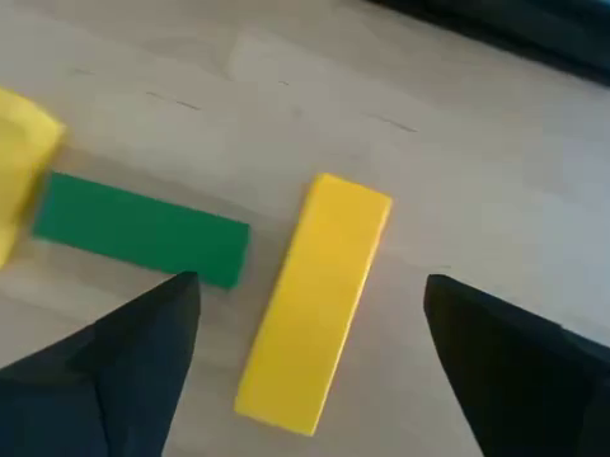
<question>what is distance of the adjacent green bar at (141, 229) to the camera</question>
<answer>14.1cm</answer>
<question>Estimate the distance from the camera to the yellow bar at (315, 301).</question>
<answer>14.2cm</answer>
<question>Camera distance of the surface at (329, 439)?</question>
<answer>15.2cm</answer>
